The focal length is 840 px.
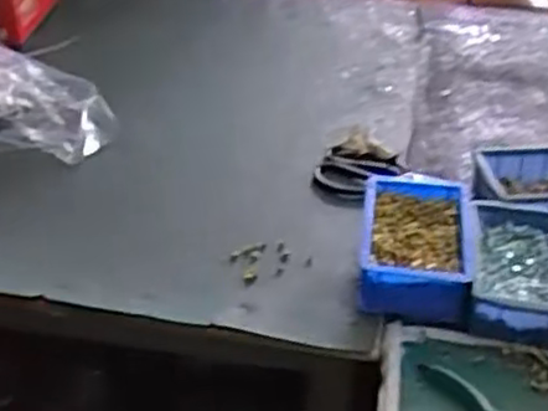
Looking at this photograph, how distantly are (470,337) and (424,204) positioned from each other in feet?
0.503

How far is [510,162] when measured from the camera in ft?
3.010

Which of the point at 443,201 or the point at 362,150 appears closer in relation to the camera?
the point at 443,201

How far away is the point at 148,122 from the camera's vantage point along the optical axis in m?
1.049

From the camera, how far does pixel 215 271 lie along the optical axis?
2.648 ft

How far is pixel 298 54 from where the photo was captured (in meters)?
1.232

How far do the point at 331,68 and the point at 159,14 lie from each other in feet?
0.953

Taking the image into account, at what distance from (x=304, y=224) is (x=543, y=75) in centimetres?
49.1

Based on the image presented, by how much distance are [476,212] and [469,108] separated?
0.300m

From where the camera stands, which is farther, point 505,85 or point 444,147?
point 505,85

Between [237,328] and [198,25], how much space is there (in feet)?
2.204

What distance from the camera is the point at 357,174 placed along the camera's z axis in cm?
93.6

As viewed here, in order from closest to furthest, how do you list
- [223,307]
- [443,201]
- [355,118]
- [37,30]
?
[223,307] → [443,201] → [355,118] → [37,30]

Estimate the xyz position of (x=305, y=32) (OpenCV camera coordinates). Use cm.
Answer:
(4.8, -26.5, 128.4)

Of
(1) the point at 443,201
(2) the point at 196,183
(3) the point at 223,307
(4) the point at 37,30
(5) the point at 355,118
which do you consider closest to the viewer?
(3) the point at 223,307

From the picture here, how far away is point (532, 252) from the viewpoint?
2.631 feet

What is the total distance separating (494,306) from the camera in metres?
0.712

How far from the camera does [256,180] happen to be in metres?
0.939

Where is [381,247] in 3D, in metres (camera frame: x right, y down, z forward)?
(0.099, 0.039, 0.778)

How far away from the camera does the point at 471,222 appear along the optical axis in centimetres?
80.6

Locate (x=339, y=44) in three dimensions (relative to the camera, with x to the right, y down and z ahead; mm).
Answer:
(98, -243, 1262)

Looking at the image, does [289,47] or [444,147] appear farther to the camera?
[289,47]

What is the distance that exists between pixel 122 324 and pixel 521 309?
0.350m
